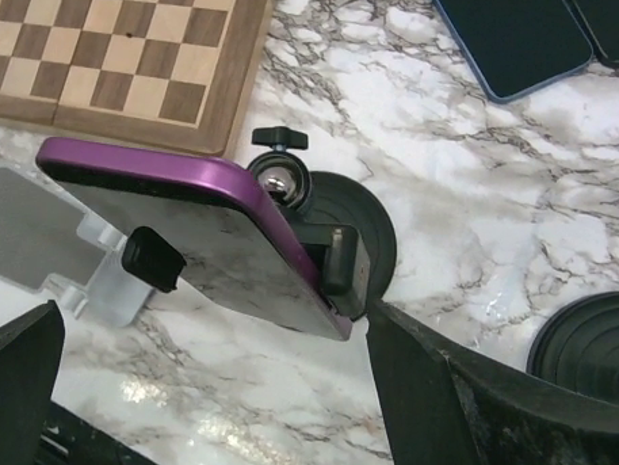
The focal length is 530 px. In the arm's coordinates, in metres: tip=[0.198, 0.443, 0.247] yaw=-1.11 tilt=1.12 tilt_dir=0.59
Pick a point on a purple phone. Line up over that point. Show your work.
Purple phone: at (206, 239)
Going straight down, the gripper lands at: (313, 352)
Gap right in the image ≈ -0.007 m
Gap up in the image ≈ 0.027 m
Image right, in the arm's axes = (cos(yaw), sin(yaw)) = (cos(-1.11), sin(-1.11)) = (0.445, -0.896)
Image up, in the arm's axes = (-sin(yaw), cos(yaw)) = (0.896, 0.445)
Move = gap right × image right + gap up × image up = -0.007 × (0.445, -0.896) + 0.027 × (0.896, 0.445) = (0.021, 0.018) m
Goal = tip + move = (0.198, 0.443) + (0.021, 0.018) = (0.219, 0.461) m
Length of the move = √(0.021² + 0.018²) = 0.028 m
Lined up before the move (within 0.02 m)? 0.028 ≥ 0.02, so no
